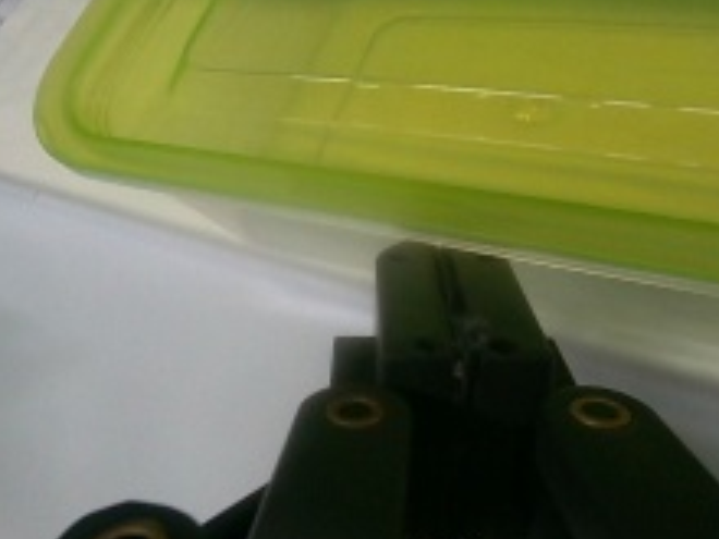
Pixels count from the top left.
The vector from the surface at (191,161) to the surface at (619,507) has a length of 9.0 cm.
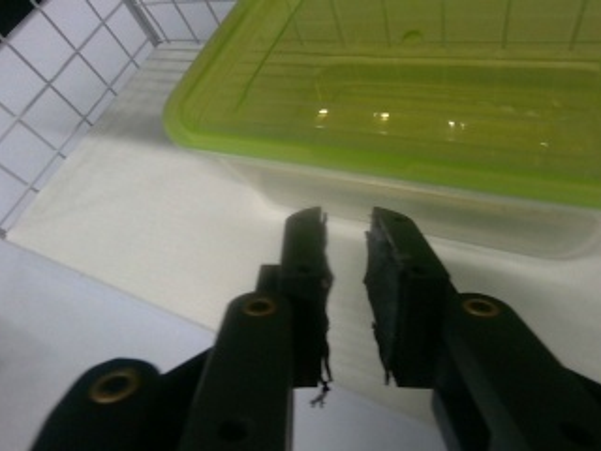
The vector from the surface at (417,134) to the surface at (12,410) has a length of 20.7 cm.
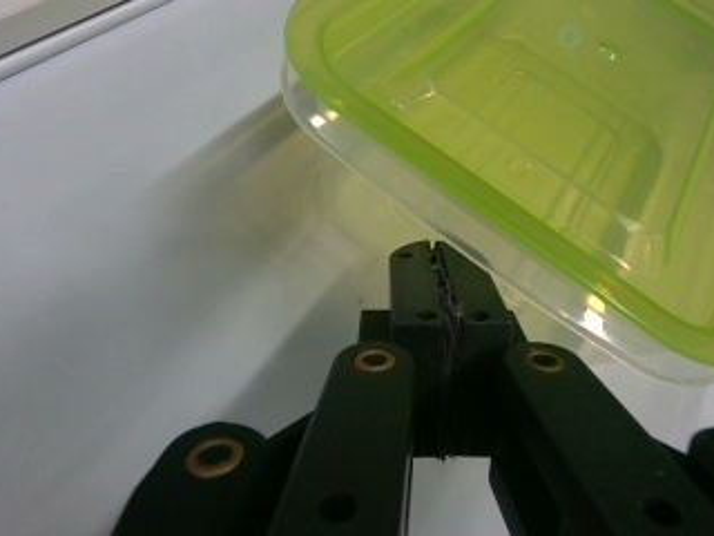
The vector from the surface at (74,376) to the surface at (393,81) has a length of 13.8 cm.
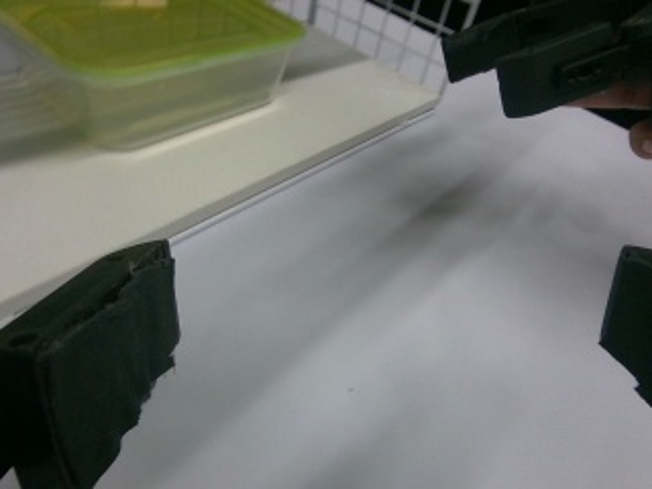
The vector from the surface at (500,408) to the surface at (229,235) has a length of 15.3 cm.
